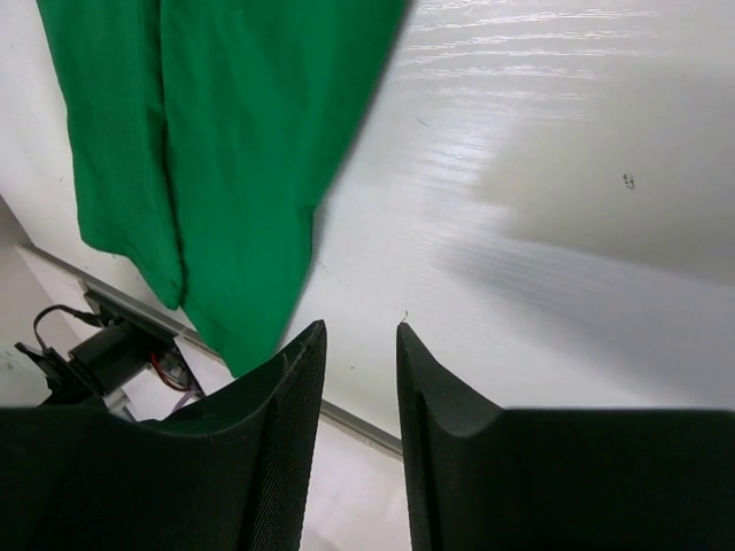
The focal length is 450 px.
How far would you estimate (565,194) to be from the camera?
138 millimetres

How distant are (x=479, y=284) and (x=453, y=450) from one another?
0.14 m

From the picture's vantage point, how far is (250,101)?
18.8 cm

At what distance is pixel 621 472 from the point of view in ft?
0.10

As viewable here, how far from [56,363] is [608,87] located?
518mm

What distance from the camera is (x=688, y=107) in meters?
0.11

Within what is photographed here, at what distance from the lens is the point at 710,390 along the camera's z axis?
14.6 cm

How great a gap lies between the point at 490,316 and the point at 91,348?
0.43 meters

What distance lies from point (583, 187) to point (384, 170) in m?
0.07

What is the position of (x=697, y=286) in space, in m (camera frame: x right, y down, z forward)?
(0.093, 0.004, 0.130)

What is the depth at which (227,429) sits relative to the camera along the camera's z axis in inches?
2.43

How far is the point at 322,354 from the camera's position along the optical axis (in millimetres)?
134

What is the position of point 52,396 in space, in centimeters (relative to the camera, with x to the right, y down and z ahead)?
(-30.4, 11.6, 41.6)

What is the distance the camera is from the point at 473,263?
174mm

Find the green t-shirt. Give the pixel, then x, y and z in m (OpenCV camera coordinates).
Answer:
(231, 138), at (-0.068, -0.062, 0.209)

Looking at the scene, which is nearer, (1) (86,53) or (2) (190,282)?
(1) (86,53)

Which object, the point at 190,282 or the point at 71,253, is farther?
the point at 71,253
